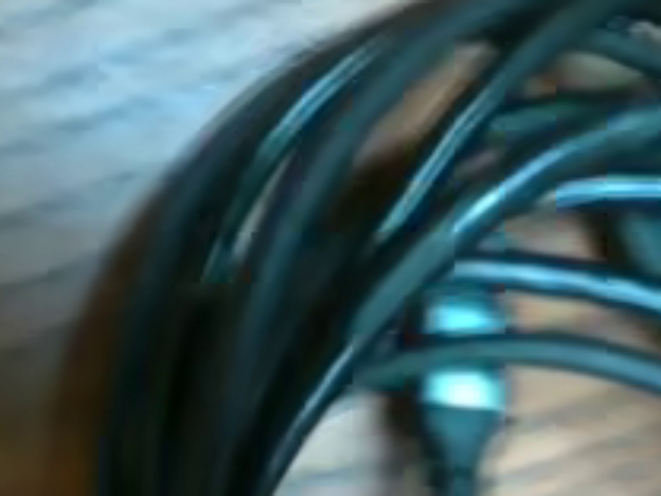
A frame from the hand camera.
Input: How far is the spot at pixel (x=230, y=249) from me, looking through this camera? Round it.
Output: About 11 centimeters
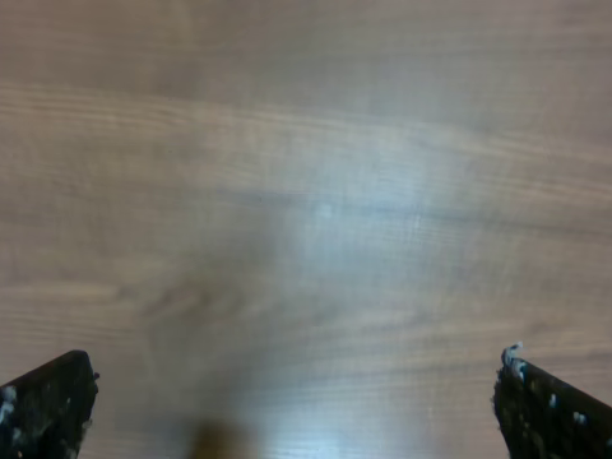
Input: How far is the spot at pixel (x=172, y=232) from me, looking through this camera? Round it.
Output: About 35 centimeters
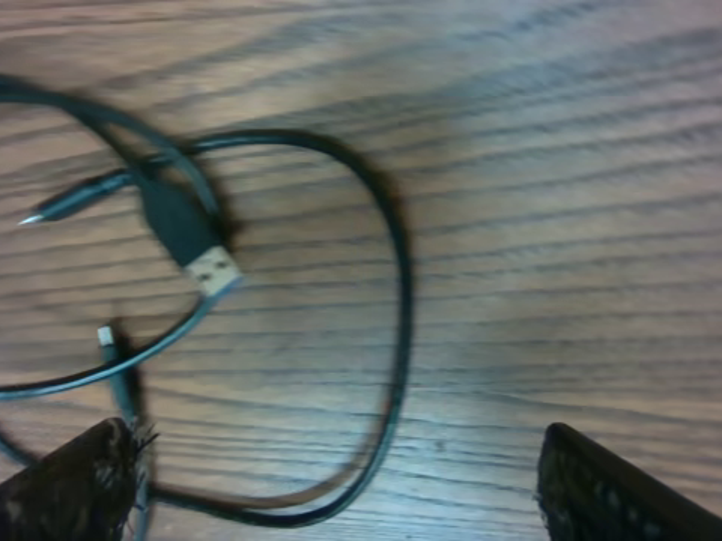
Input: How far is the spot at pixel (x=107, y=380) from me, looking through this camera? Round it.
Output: About 18 centimeters
